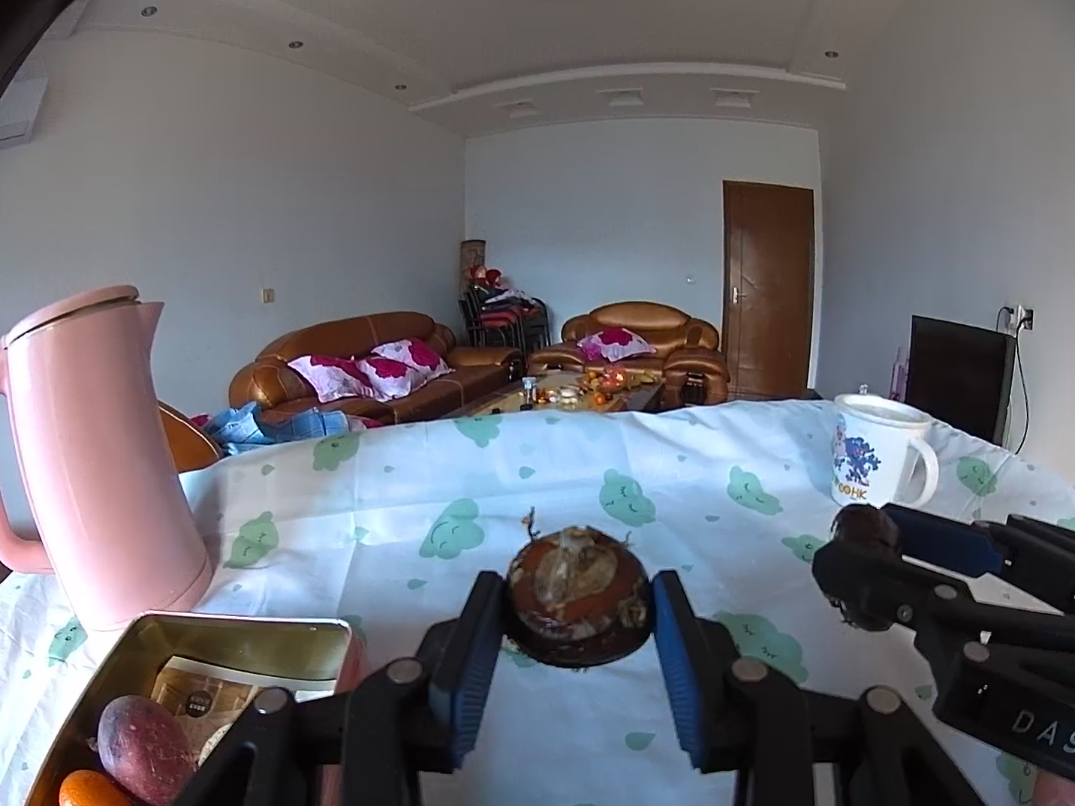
the dark brown round fruit at column 579, row 604_width	3.6 cm.
pixel of the open metal tin	column 238, row 634
